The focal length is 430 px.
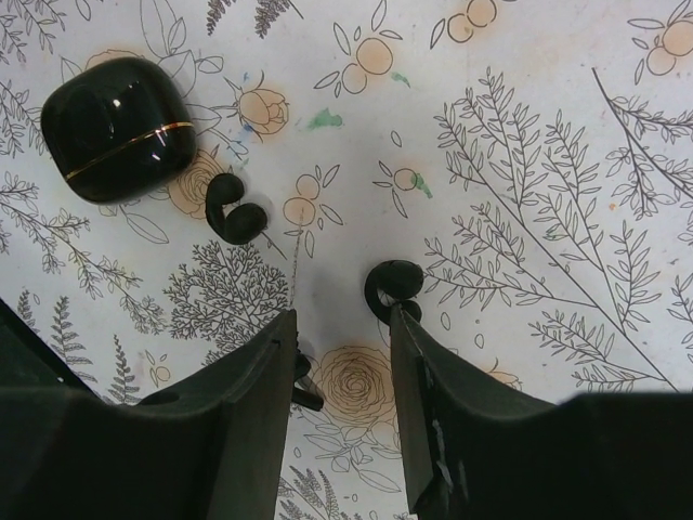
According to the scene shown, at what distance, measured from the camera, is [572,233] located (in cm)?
15.1

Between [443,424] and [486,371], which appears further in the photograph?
[486,371]

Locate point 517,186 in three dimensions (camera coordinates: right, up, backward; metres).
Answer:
(0.060, 0.027, -0.149)

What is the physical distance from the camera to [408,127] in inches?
5.90

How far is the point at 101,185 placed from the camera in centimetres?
15.1

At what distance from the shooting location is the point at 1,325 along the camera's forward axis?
0.209m

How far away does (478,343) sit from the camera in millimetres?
168

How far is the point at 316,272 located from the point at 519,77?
0.327 feet

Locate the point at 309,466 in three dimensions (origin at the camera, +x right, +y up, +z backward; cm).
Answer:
(-1.8, -9.4, -19.7)

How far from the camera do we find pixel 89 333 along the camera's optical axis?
0.642 feet

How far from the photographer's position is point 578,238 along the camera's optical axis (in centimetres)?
15.1

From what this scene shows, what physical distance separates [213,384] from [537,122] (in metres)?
0.130

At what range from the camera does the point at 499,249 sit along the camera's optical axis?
0.156m

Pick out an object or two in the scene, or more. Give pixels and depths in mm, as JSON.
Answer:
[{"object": "table", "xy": [541, 163], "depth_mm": 146}]

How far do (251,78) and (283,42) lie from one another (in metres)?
0.017

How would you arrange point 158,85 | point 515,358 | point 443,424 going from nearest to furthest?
point 443,424, point 158,85, point 515,358

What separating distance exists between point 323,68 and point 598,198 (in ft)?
0.348
